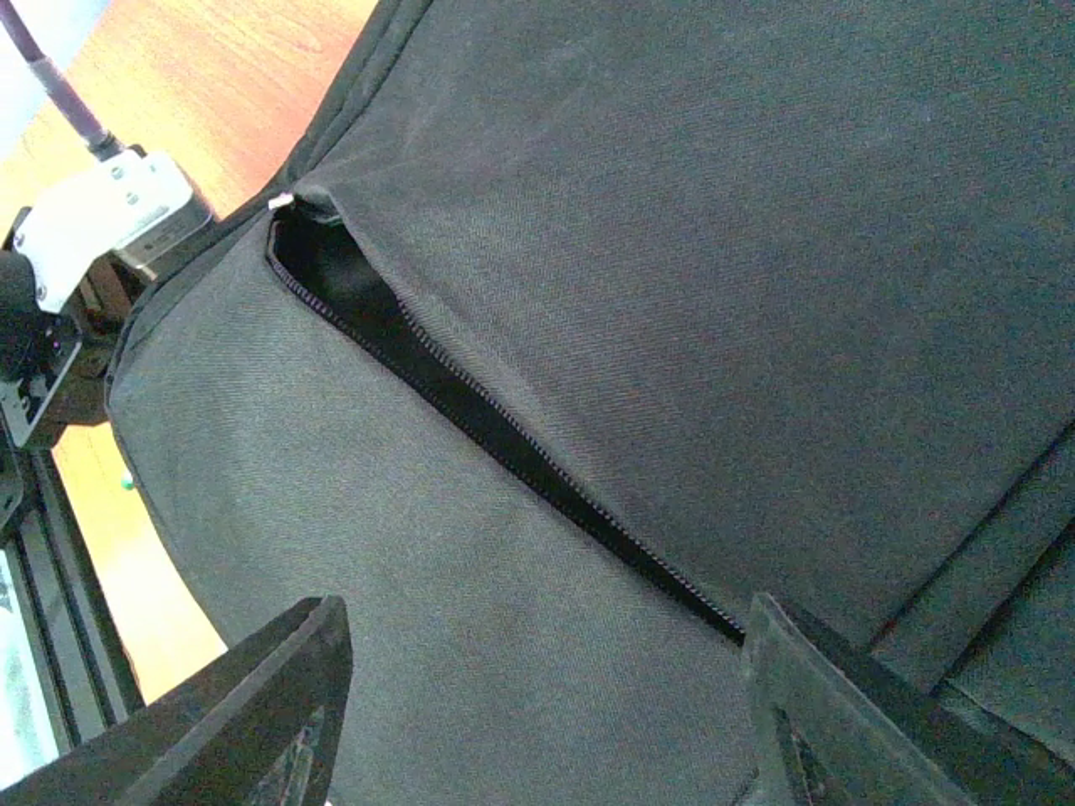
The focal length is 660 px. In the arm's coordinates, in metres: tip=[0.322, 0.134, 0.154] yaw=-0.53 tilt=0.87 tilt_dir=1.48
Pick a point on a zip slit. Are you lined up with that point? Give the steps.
Zip slit: at (440, 385)
Where the gripper would land if lowered vertically: (656, 629)
Offset right in the picture ≈ -0.044 m
Offset up in the picture ≈ 0.054 m
Picture right, in the arm's axes = (cos(yaw), sin(yaw)) = (cos(-0.53), sin(-0.53)) = (0.863, -0.506)
Picture up, in the arm's axes = (-sin(yaw), cos(yaw)) = (0.506, 0.863)
Move = offset right × picture right + offset up × picture up = -0.044 × (0.863, -0.506) + 0.054 × (0.506, 0.863) = (-0.011, 0.069) m
New position = tip + move = (0.322, 0.134) + (-0.011, 0.069) = (0.311, 0.203) m
Distance to move = √((-0.011)² + 0.069²) = 0.070 m
Lined up (within 0.02 m)? 0.070 ≥ 0.02, so no
